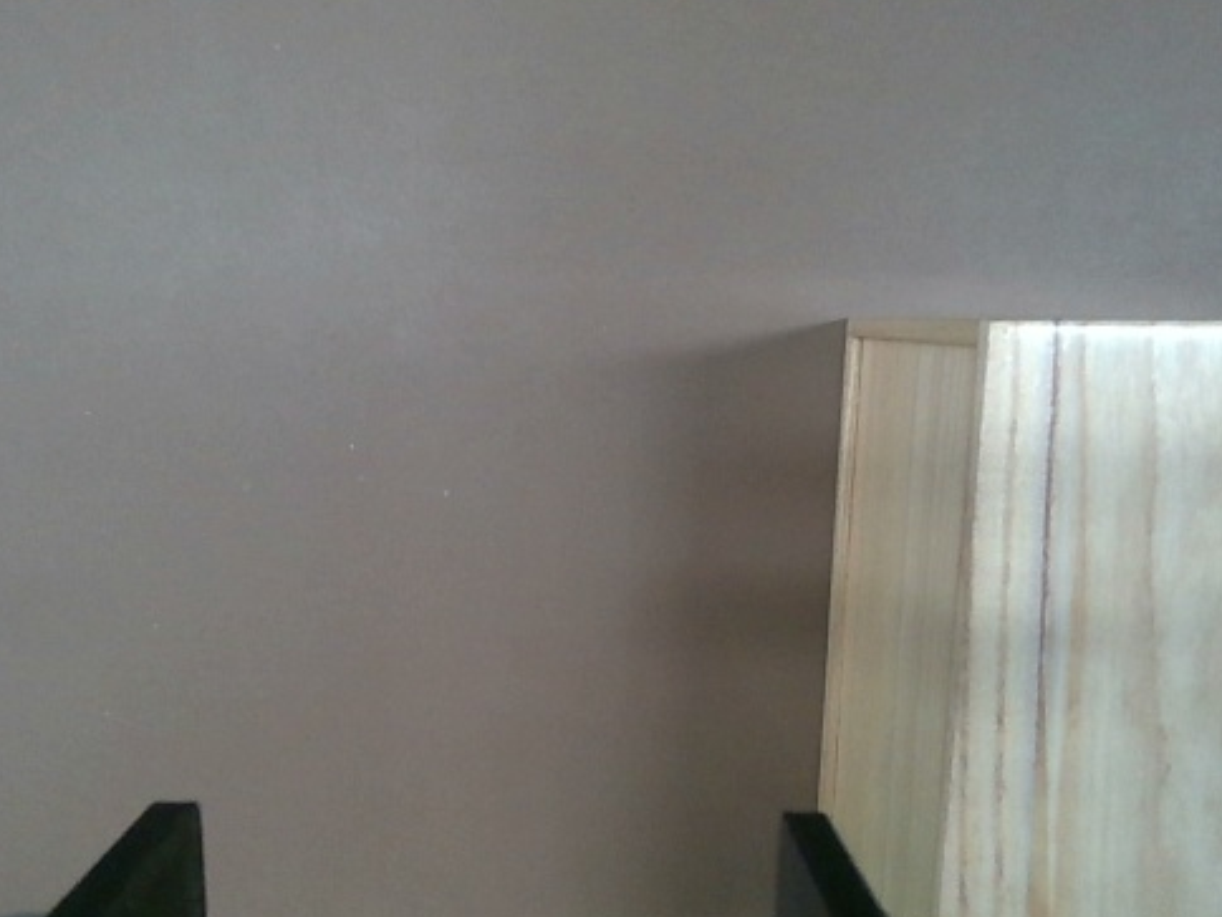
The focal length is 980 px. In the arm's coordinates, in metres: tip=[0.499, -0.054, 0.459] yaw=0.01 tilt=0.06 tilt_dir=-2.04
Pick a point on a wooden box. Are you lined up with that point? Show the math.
Wooden box: at (1086, 746)
Spot straight below the gripper: (556, 495)
Offset right in the picture ~ 0.235 m
Offset up in the picture ~ -0.087 m
Picture right, in the arm's axes = (cos(yaw), sin(yaw)) = (cos(0.01), sin(0.01)) = (1.000, 0.010)
Picture up, in the arm's axes = (-sin(yaw), cos(yaw)) = (-0.010, 1.000)
Move = offset right * picture right + offset up * picture up = 0.235 * (1.000, 0.010) + (-0.087) * (-0.010, 1.000) = (0.236, -0.085) m
Goal = tip + move = (0.499, -0.054) + (0.236, -0.085) = (0.735, -0.139) m
Length of the move = sqrt(0.236**2 + (-0.085)**2) = 0.251 m
Lined up (within 0.02 m)? 0.251 >= 0.02, so no
